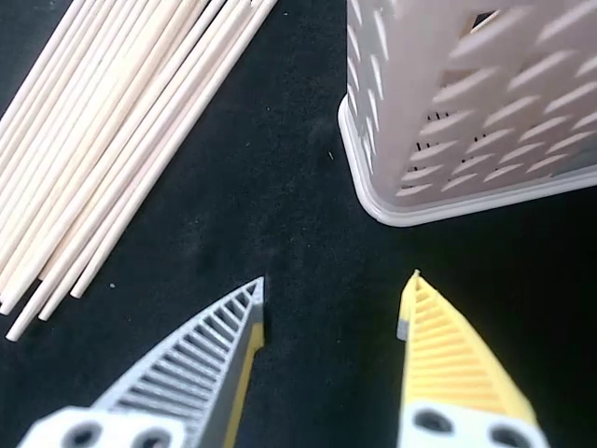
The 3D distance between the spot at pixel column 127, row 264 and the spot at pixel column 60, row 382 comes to 5.5 cm.
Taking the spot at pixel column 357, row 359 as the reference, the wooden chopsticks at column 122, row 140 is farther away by 4.0 cm.
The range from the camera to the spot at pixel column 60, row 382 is 17.8 cm.
